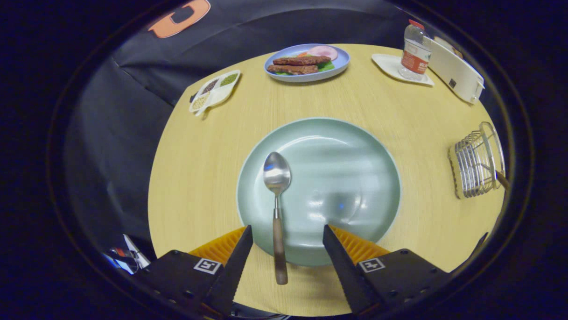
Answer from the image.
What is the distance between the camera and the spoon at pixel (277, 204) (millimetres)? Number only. 185
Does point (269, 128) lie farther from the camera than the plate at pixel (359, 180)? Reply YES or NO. YES
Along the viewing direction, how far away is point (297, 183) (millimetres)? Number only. 197
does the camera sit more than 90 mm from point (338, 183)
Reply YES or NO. YES
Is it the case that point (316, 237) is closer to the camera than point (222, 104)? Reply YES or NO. YES
